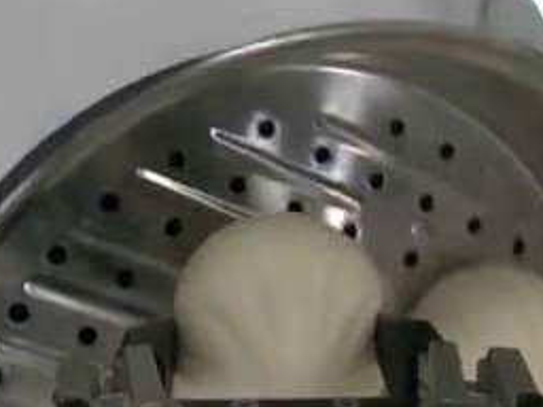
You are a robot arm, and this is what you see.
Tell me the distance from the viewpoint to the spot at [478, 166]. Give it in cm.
About 29.0 cm.
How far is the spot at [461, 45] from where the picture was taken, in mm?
Approximately 207 mm.
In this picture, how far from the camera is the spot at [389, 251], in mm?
Maybe 283 mm.
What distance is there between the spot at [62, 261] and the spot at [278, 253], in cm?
7.6 cm or so.
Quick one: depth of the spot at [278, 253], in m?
Roughly 0.225 m from the viewpoint.
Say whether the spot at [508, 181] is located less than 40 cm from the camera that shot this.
Yep.
